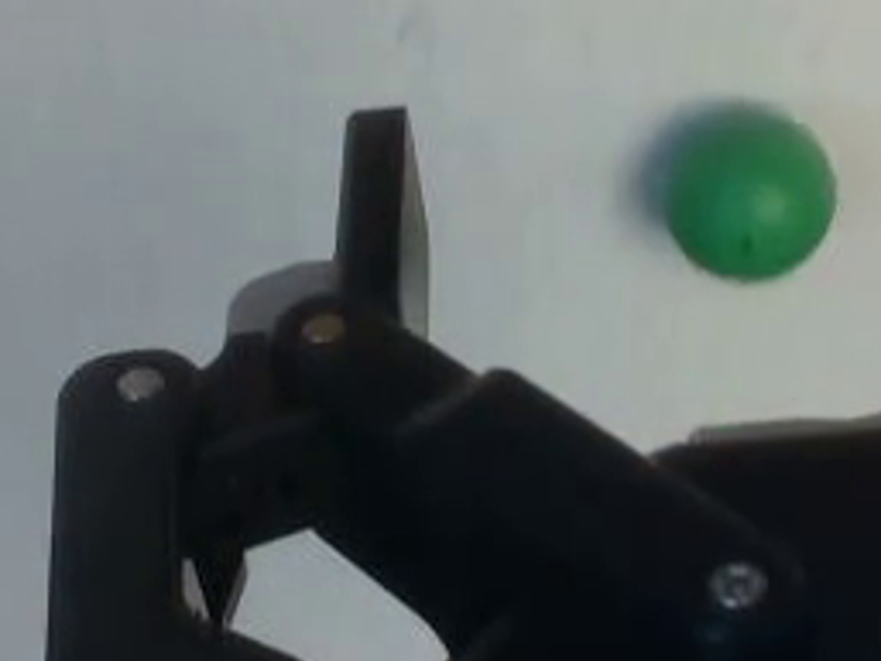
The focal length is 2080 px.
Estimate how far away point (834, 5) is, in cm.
51.4
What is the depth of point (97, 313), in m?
0.564
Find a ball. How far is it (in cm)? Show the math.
Pixel: (745, 196)
Edges: (666, 195), (834, 195)
Span in pixels = 834 − 666 = 168 px
True span ≈ 4.1 cm
Depth = focal length × true span ÷ span in pixels = 2080 × 4.1 ÷ 168 = 50.8 cm
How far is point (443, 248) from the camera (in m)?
0.557
